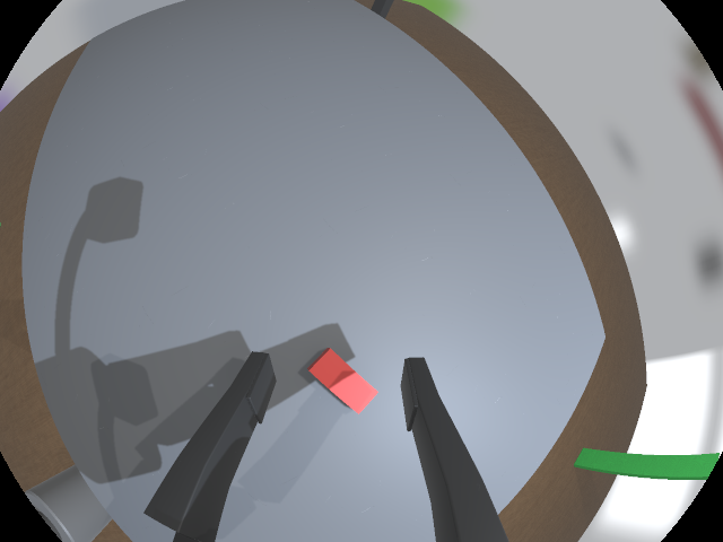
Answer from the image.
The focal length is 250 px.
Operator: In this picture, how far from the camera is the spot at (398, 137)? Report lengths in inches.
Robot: Looks like 10 in.
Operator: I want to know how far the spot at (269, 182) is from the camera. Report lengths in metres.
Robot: I'd say 0.19 m.
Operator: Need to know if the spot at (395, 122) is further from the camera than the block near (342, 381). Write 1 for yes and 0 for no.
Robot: 1
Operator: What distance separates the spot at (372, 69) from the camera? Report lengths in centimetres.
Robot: It's about 28 cm away.
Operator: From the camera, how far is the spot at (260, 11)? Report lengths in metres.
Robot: Depth: 0.27 m.
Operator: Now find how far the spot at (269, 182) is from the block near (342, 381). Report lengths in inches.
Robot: Close to 6 in.
